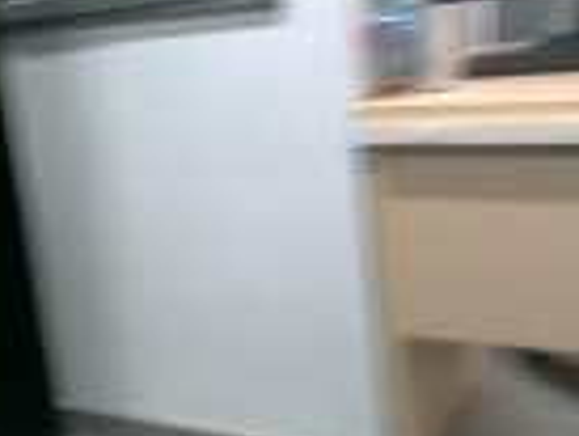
> Let me know the depth of pixel (90, 133).
A: 0.96 metres B: 1.76 metres
B
> Looking at this photo, what's the depth of pixel (2, 408)?
A: 1.72 metres B: 0.85 metres C: 0.42 metres
A
> distance from camera to pixel (183, 150)?
A: 6.80 metres B: 3.38 metres C: 1.68 metres D: 0.84 metres
C
> From the camera's point of view, is pixel (559, 78) more than 2 metres away?
A: Yes B: No
B
